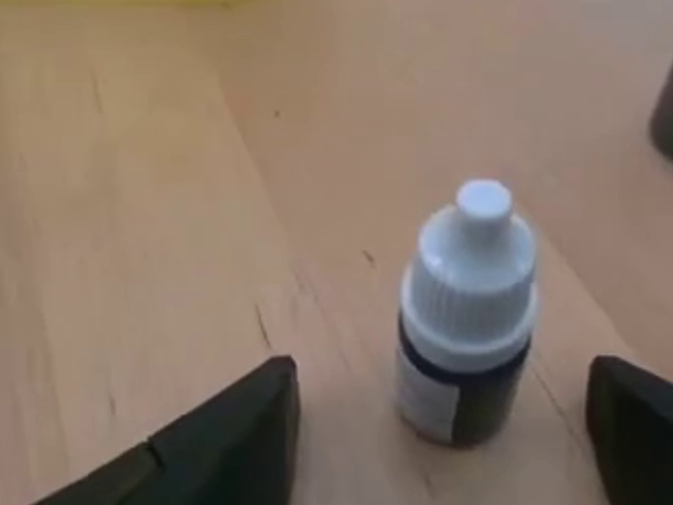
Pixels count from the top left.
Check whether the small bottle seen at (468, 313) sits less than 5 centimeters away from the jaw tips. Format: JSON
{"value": true}
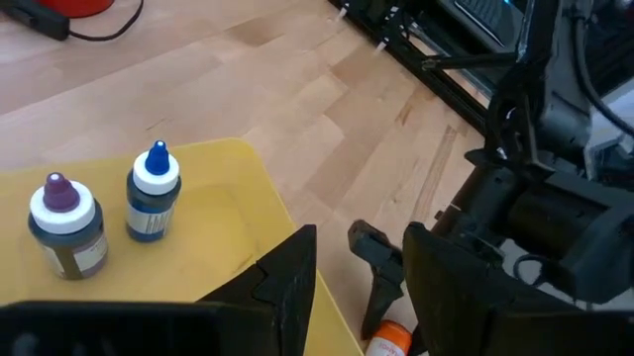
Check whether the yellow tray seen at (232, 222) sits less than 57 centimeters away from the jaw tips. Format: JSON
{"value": true}
